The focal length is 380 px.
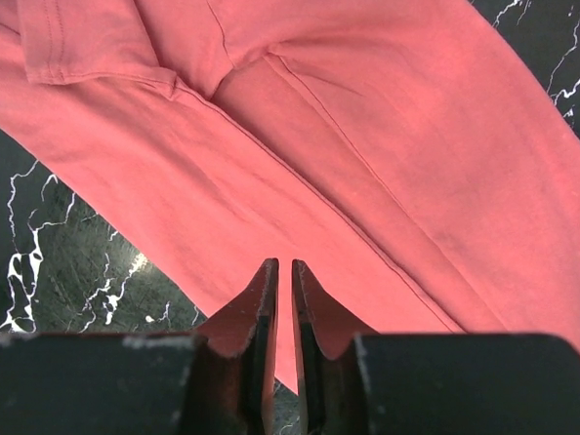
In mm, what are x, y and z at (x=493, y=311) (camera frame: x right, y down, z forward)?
(141, 65, 263)

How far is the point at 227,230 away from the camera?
26.5 centimetres

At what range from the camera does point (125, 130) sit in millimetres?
253

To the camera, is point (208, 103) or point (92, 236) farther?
point (92, 236)

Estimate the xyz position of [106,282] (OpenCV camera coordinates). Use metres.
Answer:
(-0.139, 0.049, 0.287)

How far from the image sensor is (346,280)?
10.51 inches

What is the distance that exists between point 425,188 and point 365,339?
22.3 centimetres

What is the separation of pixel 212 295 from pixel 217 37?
0.173 metres

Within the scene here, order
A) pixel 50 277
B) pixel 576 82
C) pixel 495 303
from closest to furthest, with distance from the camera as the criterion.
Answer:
pixel 576 82
pixel 495 303
pixel 50 277

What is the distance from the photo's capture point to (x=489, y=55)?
0.706 ft

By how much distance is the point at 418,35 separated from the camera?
0.720 feet

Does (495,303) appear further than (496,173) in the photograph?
Yes

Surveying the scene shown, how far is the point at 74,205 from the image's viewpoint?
27.5cm

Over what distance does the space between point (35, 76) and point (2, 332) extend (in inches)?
8.20

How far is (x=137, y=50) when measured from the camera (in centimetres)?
23.0

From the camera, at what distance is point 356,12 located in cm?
21.5

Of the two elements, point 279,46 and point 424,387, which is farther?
point 279,46

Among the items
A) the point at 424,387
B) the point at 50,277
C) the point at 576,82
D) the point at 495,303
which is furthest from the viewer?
the point at 50,277

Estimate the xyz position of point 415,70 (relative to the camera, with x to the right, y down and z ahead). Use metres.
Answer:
(0.074, -0.087, 0.225)

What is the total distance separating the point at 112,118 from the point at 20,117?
6.4 cm

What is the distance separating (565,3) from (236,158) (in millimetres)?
214

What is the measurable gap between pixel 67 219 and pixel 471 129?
11.11 inches

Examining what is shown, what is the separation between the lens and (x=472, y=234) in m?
0.250
